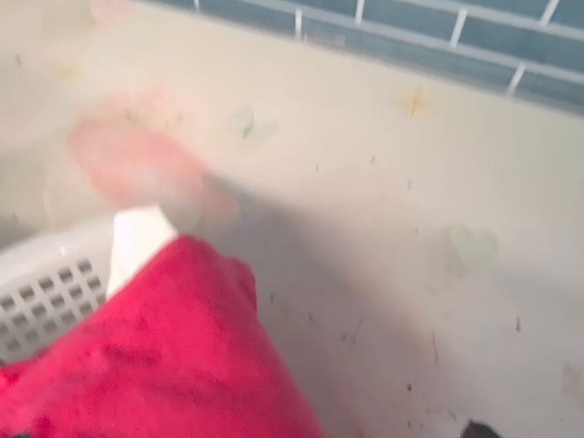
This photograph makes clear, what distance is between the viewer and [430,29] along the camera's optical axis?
47.6cm

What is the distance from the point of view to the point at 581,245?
0.386 meters

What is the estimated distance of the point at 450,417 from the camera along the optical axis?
324 millimetres

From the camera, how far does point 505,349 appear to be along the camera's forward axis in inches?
13.61

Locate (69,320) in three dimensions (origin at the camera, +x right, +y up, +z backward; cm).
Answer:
(-12.4, -5.2, -26.8)

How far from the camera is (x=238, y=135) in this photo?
0.424 m

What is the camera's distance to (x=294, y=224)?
0.384 metres

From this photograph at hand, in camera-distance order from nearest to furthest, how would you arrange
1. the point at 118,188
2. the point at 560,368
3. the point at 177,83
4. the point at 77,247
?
the point at 77,247
the point at 560,368
the point at 118,188
the point at 177,83

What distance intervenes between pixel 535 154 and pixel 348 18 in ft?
0.692

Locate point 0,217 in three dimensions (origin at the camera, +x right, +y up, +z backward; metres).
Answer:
(-0.234, 0.001, -0.376)

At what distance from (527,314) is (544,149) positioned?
14.3cm

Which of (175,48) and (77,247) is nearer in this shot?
(77,247)

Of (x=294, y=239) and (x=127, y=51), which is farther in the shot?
(x=127, y=51)

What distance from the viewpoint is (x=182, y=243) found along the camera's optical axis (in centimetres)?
23.0

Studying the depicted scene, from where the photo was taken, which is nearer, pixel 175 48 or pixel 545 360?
pixel 545 360

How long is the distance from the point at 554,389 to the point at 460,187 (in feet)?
0.470

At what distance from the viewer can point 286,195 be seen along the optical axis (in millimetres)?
396

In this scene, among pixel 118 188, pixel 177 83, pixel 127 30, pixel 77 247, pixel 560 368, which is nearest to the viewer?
pixel 77 247

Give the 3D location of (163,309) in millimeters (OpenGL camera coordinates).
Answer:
(-55, -35, -209)

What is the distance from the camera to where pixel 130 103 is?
44.0cm

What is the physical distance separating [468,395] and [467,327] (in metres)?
0.041

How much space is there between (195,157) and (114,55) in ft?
0.506

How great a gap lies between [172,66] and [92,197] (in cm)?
15.1
